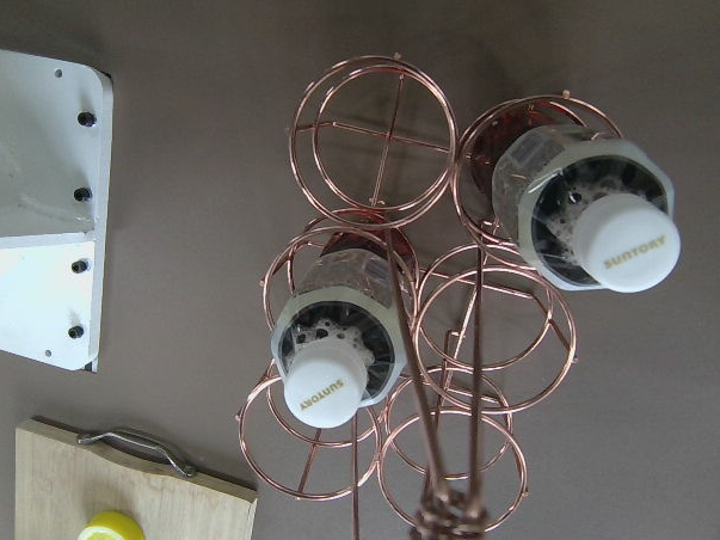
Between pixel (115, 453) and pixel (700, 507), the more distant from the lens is pixel (115, 453).
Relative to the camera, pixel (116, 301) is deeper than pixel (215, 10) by 7.7 cm.
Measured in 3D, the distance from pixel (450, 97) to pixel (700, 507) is 36.0 cm.
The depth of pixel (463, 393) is 42.5 cm.
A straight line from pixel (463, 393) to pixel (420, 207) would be 14.6 cm long.
